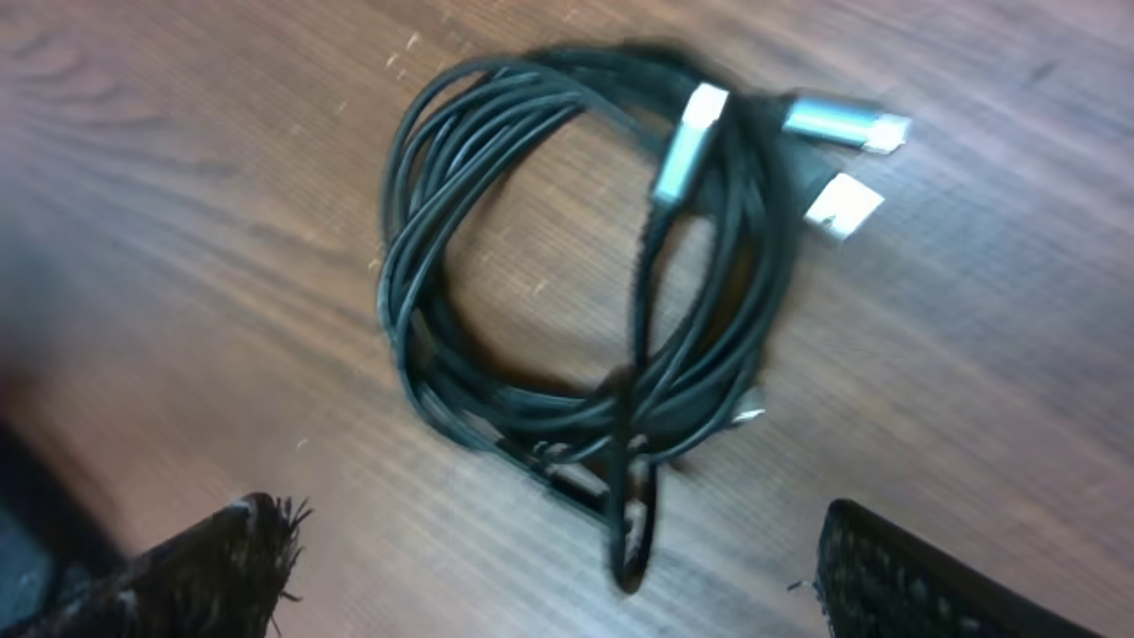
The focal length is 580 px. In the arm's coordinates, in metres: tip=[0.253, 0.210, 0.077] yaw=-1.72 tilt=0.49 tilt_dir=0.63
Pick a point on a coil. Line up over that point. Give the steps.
Coil: at (530, 266)
Spot straight below the gripper: (648, 425)
Offset right in the picture ≈ -0.046 m
Offset up in the picture ≈ 0.043 m
Picture right, in the arm's axes = (cos(yaw), sin(yaw)) = (cos(-1.72), sin(-1.72)) = (-0.149, -0.989)
Picture up, in the arm's axes = (-sin(yaw), cos(yaw)) = (0.989, -0.149)
Move = offset right × picture right + offset up × picture up = -0.046 × (-0.149, -0.989) + 0.043 × (0.989, -0.149) = (0.049, 0.039) m
New position = tip + move = (0.253, 0.210) + (0.049, 0.039) = (0.302, 0.249) m
Length of the move = √(0.049² + 0.039²) = 0.063 m
Lined up before the move (within 0.02 m)? 0.063 ≥ 0.02, so no
